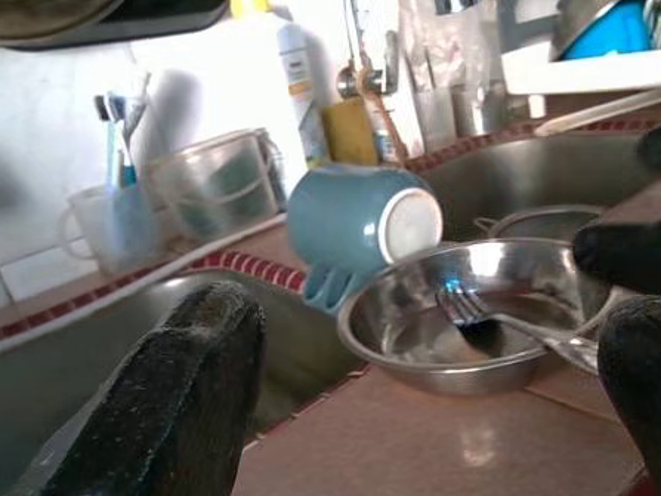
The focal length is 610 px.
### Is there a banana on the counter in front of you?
No, there isn't.

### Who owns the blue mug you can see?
I can't tell from the photo.

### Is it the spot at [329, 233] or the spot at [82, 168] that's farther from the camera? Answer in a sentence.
The spot at [82, 168] is the farther one.

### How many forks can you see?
There is one fork.

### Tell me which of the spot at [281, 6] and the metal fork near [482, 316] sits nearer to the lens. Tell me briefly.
Looks like the metal fork near [482, 316].

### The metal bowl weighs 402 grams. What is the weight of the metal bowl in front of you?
402 grams.

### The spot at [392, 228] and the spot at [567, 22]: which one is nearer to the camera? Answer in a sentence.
The spot at [392, 228] sits closer.

